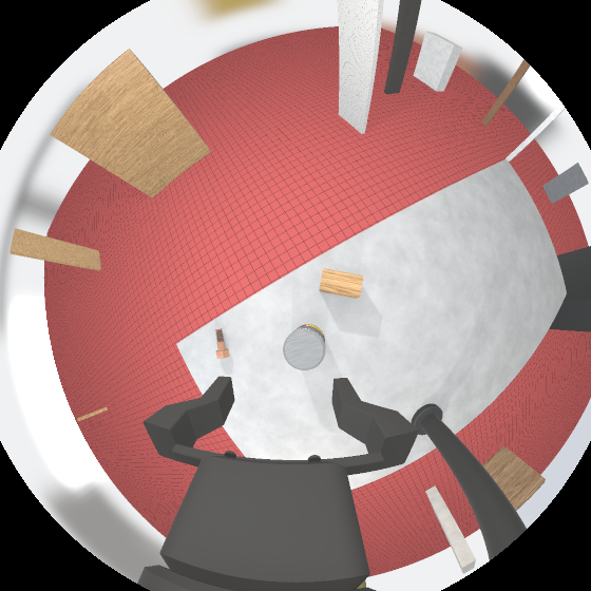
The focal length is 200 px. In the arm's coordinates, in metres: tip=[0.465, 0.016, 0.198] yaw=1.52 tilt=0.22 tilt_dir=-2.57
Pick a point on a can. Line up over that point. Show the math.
Can: pixel (305, 347)
Spot straight below the gripper: (306, 342)
Offset right in the image ≈ -0.002 m
Offset up in the image ≈ -0.009 m
Image right, in the arm's axes = (cos(yaw), sin(yaw)) = (cos(1.52), sin(1.52)) = (0.051, 0.999)
Image up, in the arm's axes = (-sin(yaw), cos(yaw)) = (-0.999, 0.051)
Move = offset right · image right + offset up · image up = -0.002 · (0.051, 0.999) + (-0.009) · (-0.999, 0.051) = (0.009, -0.002) m
Goal = tip + move = (0.465, 0.016) + (0.009, -0.002) = (0.474, 0.014) m
Length of the move = √(0.009² + (-0.002)²) = 0.009 m
Lined up already (within 0.02 m)? 0.009 < 0.02, so yes
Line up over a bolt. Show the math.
Bolt: pixel (221, 345)
Spot straight below the gripper: (306, 342)
Offset right in the image ≈ -0.207 m
Offset up in the image ≈ -0.032 m
Image right, in the arm's axes = (cos(yaw), sin(yaw)) = (cos(1.52), sin(1.52)) = (0.051, 0.999)
Image up, in the arm's axes = (-sin(yaw), cos(yaw)) = (-0.999, 0.051)
Move = offset right · image right + offset up · image up = -0.207 · (0.051, 0.999) + (-0.032) · (-0.999, 0.051) = (0.021, -0.208) m
Goal = tip + move = (0.465, 0.016) + (0.021, -0.208) = (0.486, -0.192) m
Length of the move = √(0.021² + (-0.208)²) = 0.209 m
Lined up already (within 0.02 m)? 0.209 ≥ 0.02, so no
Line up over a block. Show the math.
Block: pixel (341, 283)
Spot straight below the gripper: (306, 342)
Offset right in the image ≈ 0.064 m
Offset up in the image ≈ 0.105 m
Image right, in the arm's axes = (cos(yaw), sin(yaw)) = (cos(1.52), sin(1.52)) = (0.051, 0.999)
Image up, in the arm's axes = (-sin(yaw), cos(yaw)) = (-0.999, 0.051)
Move = offset right · image right + offset up · image up = 0.064 · (0.051, 0.999) + 0.105 · (-0.999, 0.051) = (-0.102, 0.069) m
Goal = tip + move = (0.465, 0.016) + (-0.102, 0.069) = (0.363, 0.085) m
Length of the move = √((-0.102)² + 0.069²) = 0.123 m
Lined up already (within 0.02 m)? 0.123 ≥ 0.02, so no
